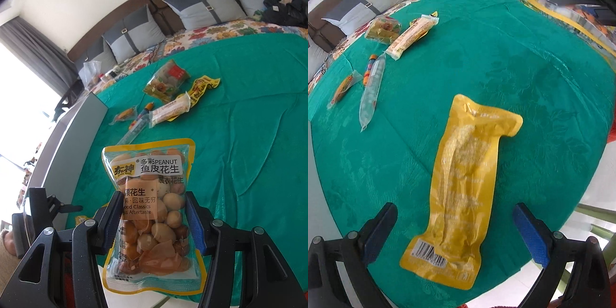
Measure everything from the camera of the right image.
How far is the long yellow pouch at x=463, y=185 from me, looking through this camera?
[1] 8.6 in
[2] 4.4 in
[2]
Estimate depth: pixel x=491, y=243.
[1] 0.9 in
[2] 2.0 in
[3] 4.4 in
[3]
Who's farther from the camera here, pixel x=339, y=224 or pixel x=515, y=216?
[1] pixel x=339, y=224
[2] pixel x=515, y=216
[1]
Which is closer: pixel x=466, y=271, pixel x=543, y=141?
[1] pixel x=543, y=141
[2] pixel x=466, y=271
[2]
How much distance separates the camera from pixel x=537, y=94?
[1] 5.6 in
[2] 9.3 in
[1]
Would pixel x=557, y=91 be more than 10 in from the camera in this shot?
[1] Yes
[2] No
[2]
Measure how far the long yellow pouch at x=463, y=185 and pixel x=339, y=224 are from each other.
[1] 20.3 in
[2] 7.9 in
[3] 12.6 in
[2]
